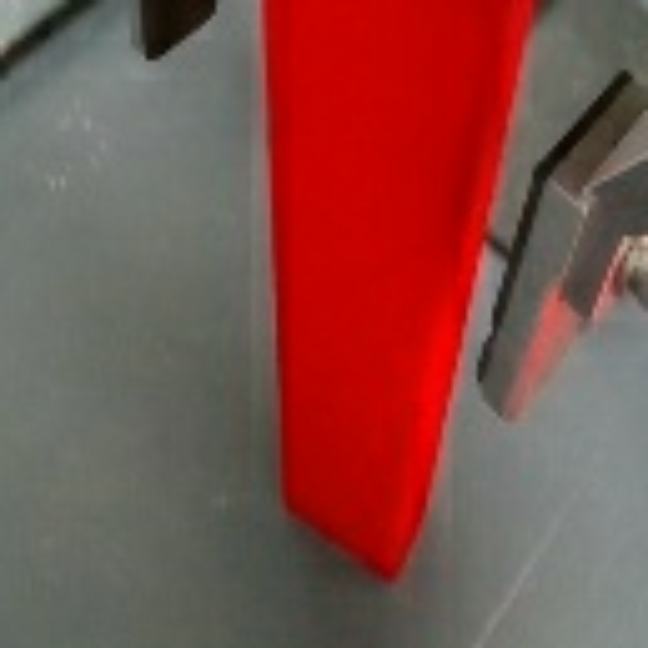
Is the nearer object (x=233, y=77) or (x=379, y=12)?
(x=379, y=12)

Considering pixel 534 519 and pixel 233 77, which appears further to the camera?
pixel 233 77

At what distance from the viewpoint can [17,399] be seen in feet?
0.831

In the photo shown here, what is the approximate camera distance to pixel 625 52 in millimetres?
322

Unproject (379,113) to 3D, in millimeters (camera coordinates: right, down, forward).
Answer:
(9, -26, 128)

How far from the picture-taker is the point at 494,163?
0.434ft

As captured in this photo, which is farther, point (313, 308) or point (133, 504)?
point (133, 504)

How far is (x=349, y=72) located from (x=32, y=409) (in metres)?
0.168

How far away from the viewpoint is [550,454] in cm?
24.9

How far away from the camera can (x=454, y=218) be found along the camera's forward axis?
5.28 inches

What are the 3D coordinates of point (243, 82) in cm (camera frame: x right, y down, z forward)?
(-3.3, -7.4, 32.1)

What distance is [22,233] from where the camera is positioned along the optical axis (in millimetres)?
284

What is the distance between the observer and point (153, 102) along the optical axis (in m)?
0.315

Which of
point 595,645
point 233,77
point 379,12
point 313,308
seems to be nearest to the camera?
point 379,12

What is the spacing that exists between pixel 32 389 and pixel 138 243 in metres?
0.055

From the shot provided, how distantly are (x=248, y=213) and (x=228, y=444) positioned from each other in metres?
0.073

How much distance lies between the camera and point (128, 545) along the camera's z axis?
23.2 cm

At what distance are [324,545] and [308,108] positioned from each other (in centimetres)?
12.6

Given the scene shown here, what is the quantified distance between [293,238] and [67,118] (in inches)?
7.44

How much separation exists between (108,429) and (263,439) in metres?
0.050

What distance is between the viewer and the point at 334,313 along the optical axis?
0.164m

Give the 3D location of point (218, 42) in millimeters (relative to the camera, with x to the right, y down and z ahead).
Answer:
(-45, -90, 332)

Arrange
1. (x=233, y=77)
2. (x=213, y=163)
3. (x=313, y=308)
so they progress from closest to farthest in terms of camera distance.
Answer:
1. (x=313, y=308)
2. (x=213, y=163)
3. (x=233, y=77)
